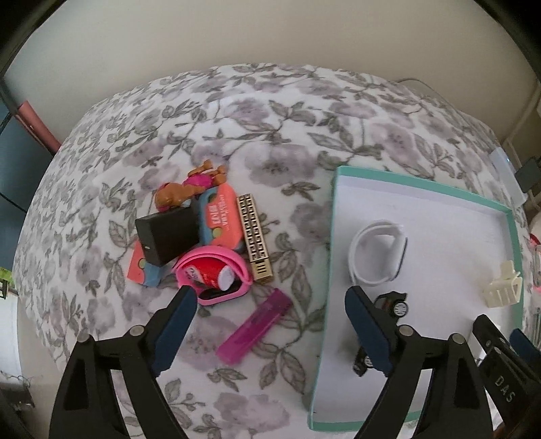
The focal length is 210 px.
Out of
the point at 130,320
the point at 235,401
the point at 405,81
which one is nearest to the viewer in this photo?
the point at 235,401

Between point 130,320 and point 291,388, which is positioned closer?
point 291,388

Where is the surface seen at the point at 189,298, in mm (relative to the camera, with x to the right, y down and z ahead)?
(-39, 33, 94)

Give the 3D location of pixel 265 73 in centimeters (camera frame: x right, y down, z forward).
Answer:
(-0.8, -30.8, 31.6)

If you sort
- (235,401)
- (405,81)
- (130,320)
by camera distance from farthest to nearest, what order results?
(405,81) → (130,320) → (235,401)

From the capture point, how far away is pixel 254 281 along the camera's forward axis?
18.4 cm

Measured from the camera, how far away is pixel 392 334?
6.6 cm

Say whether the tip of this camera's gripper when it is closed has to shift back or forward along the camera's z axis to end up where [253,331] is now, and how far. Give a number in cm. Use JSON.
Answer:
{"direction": "forward", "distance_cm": 3.0}

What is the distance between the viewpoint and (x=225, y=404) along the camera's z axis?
0.468 ft

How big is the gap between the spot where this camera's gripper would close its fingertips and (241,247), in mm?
60

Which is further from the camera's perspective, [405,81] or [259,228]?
[405,81]

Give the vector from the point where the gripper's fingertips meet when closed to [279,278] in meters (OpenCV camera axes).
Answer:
(0.009, 0.007, 0.053)

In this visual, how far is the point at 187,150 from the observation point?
25.2 centimetres

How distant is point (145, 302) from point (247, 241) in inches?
5.24

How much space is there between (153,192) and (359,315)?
261 mm

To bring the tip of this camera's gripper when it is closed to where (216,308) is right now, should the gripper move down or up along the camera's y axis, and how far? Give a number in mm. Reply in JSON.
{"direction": "down", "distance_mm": 36}

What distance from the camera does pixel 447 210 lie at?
18.2cm

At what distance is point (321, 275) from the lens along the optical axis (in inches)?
7.12

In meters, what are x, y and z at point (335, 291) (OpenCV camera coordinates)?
(0.058, 0.052, 0.171)

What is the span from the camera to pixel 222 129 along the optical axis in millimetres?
256

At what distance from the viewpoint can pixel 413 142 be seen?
0.222 meters

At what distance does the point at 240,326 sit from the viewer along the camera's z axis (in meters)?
0.164

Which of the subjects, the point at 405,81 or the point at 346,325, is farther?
the point at 405,81

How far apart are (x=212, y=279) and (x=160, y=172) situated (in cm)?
18.2

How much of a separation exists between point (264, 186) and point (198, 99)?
0.809 feet

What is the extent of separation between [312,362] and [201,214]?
0.173 metres

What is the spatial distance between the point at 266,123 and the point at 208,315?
245 mm
